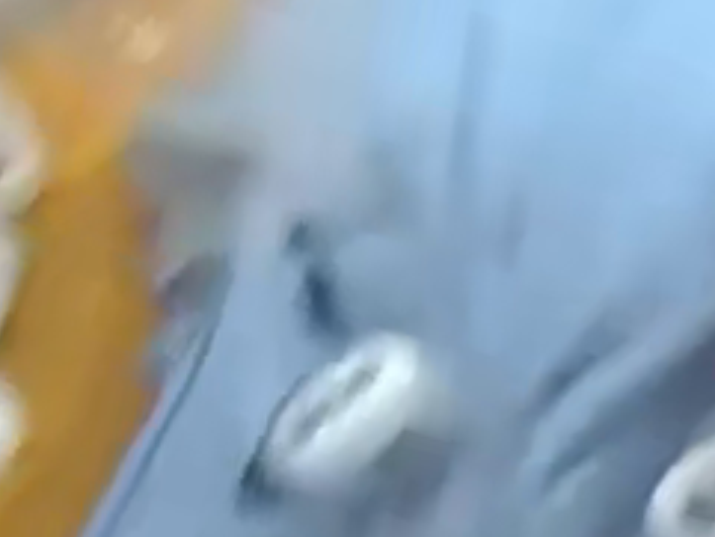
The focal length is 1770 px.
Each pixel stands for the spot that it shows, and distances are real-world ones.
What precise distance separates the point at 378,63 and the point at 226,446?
61 millimetres

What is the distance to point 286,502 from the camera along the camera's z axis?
221 mm

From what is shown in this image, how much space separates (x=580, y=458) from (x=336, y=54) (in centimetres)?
6.8

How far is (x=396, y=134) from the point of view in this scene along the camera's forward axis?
24.6 cm

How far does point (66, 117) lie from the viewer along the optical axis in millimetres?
250

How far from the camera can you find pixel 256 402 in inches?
8.84

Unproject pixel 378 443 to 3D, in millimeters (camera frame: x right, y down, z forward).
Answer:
(3, 22, 223)

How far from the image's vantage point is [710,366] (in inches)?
9.00

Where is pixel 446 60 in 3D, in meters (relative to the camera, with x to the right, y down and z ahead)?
(0.013, -0.029, 0.253)

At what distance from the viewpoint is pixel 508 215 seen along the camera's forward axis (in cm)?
24.4

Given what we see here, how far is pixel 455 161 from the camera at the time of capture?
0.247 meters

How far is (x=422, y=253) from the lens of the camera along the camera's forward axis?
0.781ft

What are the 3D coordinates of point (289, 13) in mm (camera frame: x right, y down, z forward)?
(-9, -36, 253)

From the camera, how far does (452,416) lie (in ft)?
0.736
